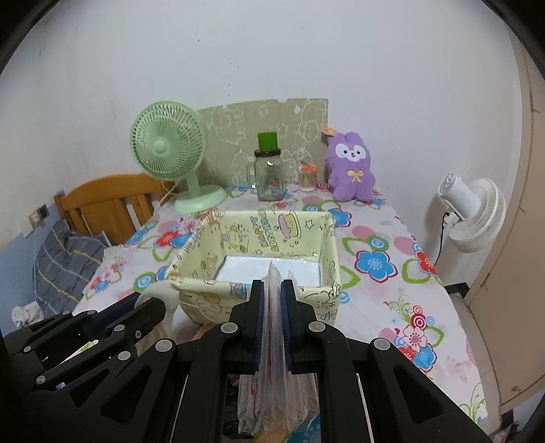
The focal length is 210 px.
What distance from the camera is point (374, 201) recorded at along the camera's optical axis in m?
0.537

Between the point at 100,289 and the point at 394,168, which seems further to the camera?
the point at 394,168

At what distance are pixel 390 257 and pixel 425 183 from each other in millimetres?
513

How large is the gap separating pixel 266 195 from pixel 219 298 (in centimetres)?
39.2

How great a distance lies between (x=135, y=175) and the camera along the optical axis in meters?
0.674

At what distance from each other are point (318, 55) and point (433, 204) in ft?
2.290

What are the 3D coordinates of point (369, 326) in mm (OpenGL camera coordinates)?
(132, -124, -240)

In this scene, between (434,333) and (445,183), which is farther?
(445,183)

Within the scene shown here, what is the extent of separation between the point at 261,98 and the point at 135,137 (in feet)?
1.248

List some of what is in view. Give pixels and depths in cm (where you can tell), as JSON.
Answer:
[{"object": "white fan", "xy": [473, 211]}, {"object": "purple plush toy", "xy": [352, 170], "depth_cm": 51.6}]

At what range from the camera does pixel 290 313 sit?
0.285ft

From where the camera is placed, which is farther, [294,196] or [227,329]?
[294,196]

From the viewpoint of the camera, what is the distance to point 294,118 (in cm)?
57.1

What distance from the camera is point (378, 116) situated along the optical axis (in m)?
0.528

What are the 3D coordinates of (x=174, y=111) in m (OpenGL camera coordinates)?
(-0.220, 0.279, -0.386)

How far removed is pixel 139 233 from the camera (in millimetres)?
497

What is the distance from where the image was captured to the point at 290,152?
63.4 cm

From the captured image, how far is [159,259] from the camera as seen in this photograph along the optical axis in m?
0.399
